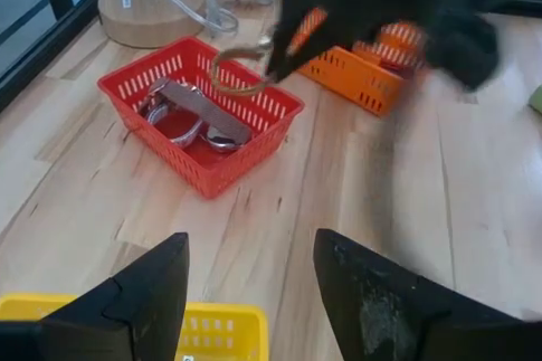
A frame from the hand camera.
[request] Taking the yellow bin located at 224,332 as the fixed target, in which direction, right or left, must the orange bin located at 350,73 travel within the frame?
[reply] left
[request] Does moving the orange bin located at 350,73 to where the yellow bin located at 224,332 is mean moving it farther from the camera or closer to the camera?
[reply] closer
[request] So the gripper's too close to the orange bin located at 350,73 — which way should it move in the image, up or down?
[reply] down
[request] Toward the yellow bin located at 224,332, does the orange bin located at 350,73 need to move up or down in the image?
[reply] down
